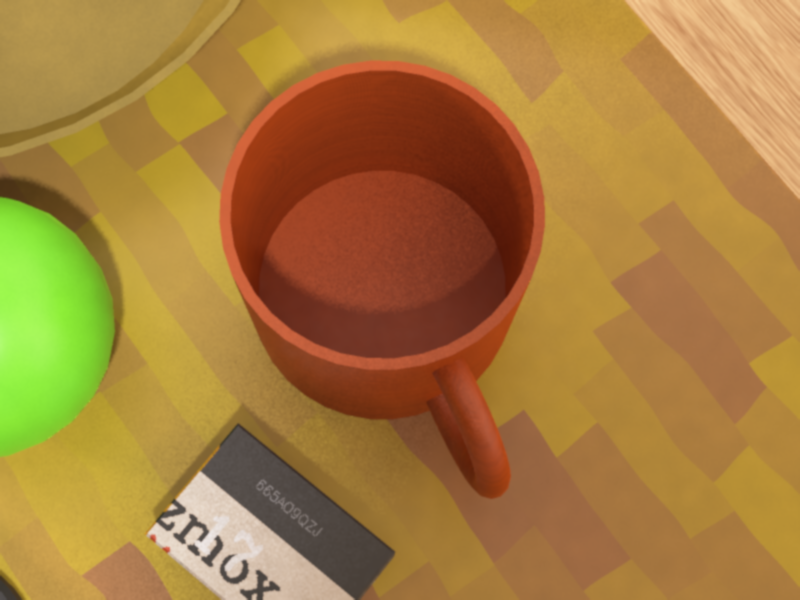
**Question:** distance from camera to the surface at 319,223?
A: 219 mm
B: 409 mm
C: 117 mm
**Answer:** B

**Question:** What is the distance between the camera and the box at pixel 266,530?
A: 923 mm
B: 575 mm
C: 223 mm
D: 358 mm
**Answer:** D

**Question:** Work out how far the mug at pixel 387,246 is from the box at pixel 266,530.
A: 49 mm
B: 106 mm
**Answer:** B

